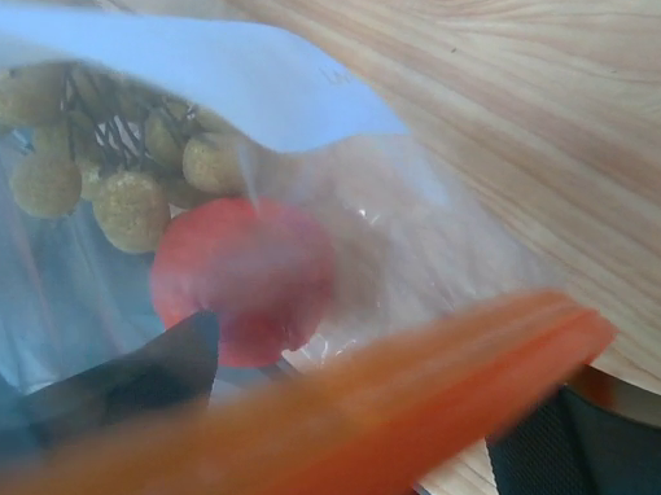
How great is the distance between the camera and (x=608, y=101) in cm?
13.7

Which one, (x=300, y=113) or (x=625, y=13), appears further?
(x=300, y=113)

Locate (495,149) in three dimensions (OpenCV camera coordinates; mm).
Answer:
(52, -31, 156)

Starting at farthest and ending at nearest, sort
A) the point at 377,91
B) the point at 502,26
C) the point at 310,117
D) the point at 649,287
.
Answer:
the point at 310,117 > the point at 377,91 > the point at 502,26 > the point at 649,287

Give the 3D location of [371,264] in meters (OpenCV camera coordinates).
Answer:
(0.016, 0.007, 0.193)

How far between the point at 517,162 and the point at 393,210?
0.051 m

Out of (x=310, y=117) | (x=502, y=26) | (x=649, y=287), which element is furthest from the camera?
(x=310, y=117)

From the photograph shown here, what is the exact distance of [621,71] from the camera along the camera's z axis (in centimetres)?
13.5

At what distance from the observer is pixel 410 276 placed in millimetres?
185

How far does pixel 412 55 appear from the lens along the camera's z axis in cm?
17.1

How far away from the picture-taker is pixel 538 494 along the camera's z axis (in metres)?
0.094

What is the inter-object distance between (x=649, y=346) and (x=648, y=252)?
26mm

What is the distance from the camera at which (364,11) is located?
0.594ft

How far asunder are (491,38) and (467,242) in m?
0.065

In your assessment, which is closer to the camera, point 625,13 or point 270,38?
point 625,13

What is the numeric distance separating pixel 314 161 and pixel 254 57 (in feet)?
0.174

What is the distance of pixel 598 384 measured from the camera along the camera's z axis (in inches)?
3.51

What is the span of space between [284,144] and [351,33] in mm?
51

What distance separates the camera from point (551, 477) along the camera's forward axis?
8.8cm

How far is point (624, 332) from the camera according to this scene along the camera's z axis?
137mm

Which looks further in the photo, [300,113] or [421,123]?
[300,113]

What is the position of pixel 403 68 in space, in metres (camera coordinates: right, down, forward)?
(0.025, -0.062, 0.173)

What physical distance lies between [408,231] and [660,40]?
0.094m
